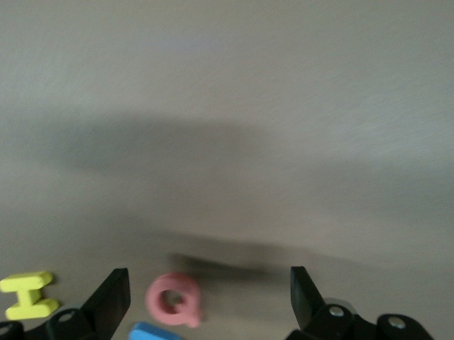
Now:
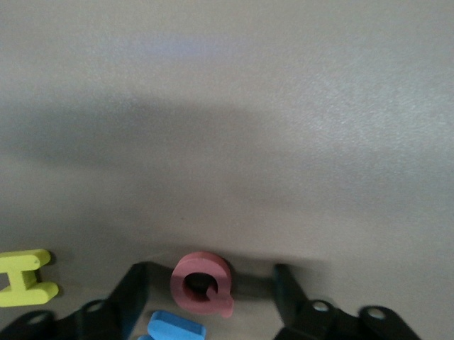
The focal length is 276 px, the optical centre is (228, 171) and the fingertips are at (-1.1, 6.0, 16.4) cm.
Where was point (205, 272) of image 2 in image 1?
[175, 290]
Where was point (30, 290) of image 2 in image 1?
[35, 306]
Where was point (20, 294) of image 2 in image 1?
[27, 309]
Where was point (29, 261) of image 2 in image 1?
[34, 282]
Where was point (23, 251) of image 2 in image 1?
[30, 273]
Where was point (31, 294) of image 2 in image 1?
[35, 309]
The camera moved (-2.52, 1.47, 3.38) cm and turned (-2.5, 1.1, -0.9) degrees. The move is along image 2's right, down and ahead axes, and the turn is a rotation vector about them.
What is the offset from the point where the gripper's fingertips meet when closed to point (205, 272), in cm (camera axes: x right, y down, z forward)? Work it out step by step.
Match in image 1: (175, 290)
Lens distortion: small
Corrected for the turn = (175, 290) rotated by (2.5, -1.1, 0.9) degrees = (169, 276)
Shift in x = 169 - 205 = -36 px
Pixels from centre = 169 - 228 = -59 px
Depth = (focal length * move right - pixels from centre * move ahead) / shift = (276 * (-2.52) - (-59) * 3.38) / (-36) = (-695.52 - (-199.42)) / (-36) = -496.1 / (-36) = 13.8 cm
Right of the camera = (x - centre x) * depth / focal length = (205 - 228) * 13.8 / 276 = -1.2 cm
Down from the camera = (y - centre y) * depth / focal length = (272 - 171) * 13.8 / 276 = 5.1 cm
Offset = (right, down, depth) - fingertips = (-1.2, 5.1, 13.8) - (-1.1, 6.0, 16.4) = (-0.1, -0.9, -2.6) cm
Would closing now pinch that exact spot? maybe
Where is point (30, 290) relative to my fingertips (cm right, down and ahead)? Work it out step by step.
Match in image 1: (35, 306)
Lens distortion: small
Corrected for the turn = (35, 306) rotated by (2.5, -1.1, 0.9) degrees = (29, 290)
Shift in x = 29 - 30 = -1 px, too small to triangulate
Depth by eye ~ 14.9 cm
Right of the camera ~ -10.8 cm
Down from the camera ~ 6.6 cm
Offset = (right, down, depth) - fingertips = (-10.8, 6.6, 14.9) - (-1.1, 6.0, 16.4) = (-9.7, 0.6, -1.5) cm
Would closing now pinch that exact spot? no
